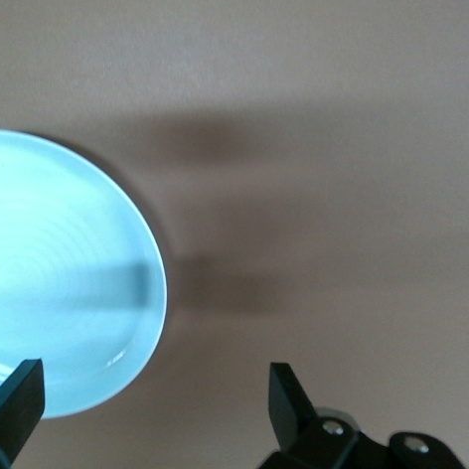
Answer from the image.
How far above or below the gripper's pointing line does the pale blue plate at (14, 279) sit in the in-hand camera?
0.020 m up

How far sideways must you move the gripper to be aligned with the pale blue plate at (14, 279)?
0.096 m left

How far forward is the pale blue plate at (14, 279), measured from the fingertips along where the gripper points?
0.082 m

